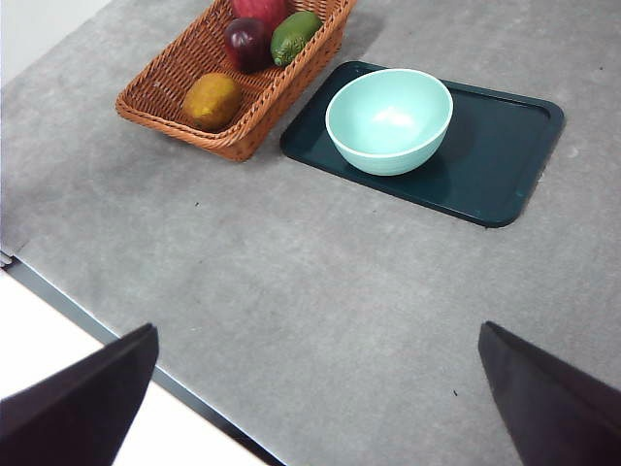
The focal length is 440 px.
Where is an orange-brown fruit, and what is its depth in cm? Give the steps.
Location: (212, 101)
Edges: (191, 86), (233, 117)
Apparent size = √((233 − 191)² + (117 − 86)²) = 52 px
Physical size ≈ 5.8 cm
Distance from the camera = focal length × physical size / apparent size = 440 × 5.8 / 52 = 49.1 cm
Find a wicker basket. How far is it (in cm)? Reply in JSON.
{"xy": [165, 83], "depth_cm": 54.7}
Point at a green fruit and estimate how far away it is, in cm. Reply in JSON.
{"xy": [296, 35], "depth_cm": 51.7}
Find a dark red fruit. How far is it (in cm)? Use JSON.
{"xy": [245, 43], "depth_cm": 53.0}
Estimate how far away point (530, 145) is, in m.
0.429
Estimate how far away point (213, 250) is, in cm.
44.1
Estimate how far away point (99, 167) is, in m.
0.547
